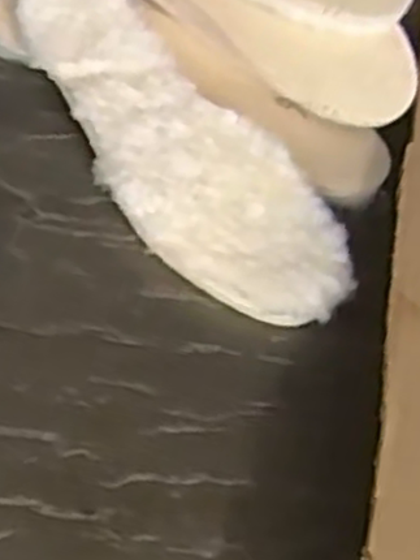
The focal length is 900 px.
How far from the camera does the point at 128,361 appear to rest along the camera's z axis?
47.5 centimetres

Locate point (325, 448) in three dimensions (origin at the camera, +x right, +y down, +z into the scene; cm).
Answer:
(5.8, 8.5, 47.4)

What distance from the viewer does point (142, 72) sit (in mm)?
543

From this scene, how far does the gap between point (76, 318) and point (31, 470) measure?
8.8cm

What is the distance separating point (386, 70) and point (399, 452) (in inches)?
9.74

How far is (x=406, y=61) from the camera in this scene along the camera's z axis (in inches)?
22.03

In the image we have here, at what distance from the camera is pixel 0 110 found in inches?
21.70

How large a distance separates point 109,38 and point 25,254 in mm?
150

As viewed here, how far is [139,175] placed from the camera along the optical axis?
1.683 feet

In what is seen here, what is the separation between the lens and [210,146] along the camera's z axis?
0.524m

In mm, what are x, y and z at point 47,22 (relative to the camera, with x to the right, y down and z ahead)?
(-101, -161, 549)

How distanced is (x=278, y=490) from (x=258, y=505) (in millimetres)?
14

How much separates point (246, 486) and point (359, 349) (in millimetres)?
105

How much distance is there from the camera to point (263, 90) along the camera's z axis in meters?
0.579

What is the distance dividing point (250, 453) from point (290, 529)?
4.1 cm

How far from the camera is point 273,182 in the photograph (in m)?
0.524

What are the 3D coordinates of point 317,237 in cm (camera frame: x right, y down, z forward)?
(6.0, -2.4, 51.4)

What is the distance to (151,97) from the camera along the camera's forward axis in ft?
1.762
